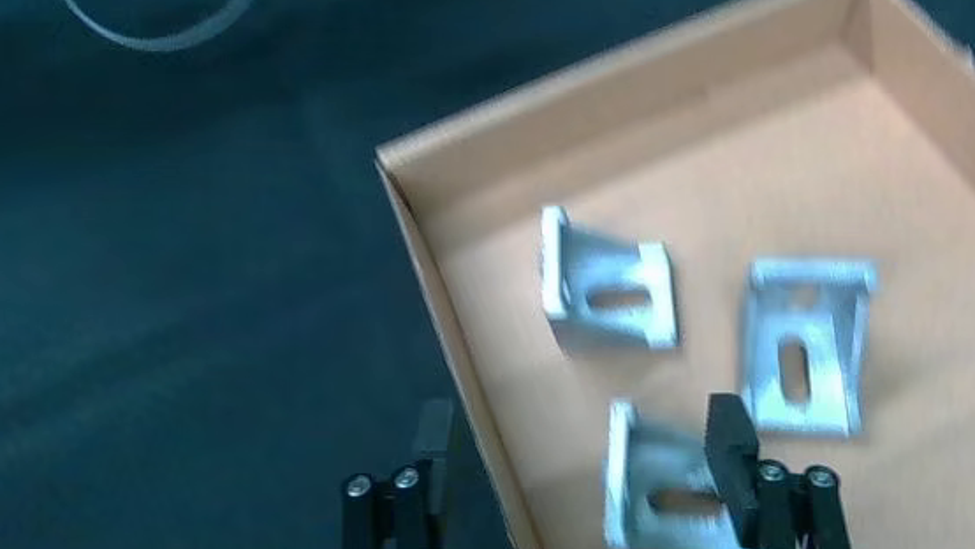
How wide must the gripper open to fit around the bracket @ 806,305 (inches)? 1.4 in or so.
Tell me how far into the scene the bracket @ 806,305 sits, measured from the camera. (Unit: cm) 22.1 cm, roughly.
